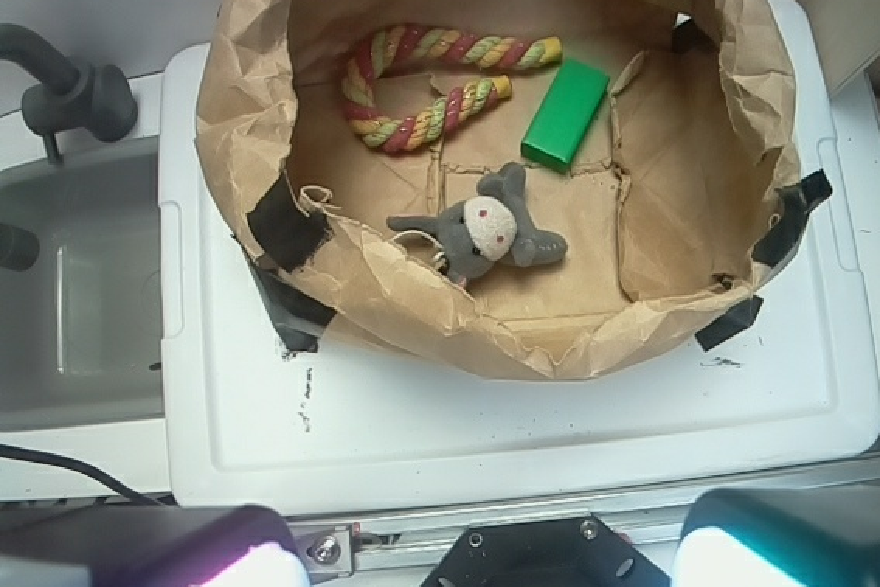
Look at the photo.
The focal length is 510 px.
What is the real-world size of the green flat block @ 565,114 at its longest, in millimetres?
64
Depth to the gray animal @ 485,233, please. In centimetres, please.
25.1
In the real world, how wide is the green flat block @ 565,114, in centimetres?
3.0
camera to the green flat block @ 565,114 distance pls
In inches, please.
11.2
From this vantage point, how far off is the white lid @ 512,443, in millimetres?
282
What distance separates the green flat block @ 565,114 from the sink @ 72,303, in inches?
13.3
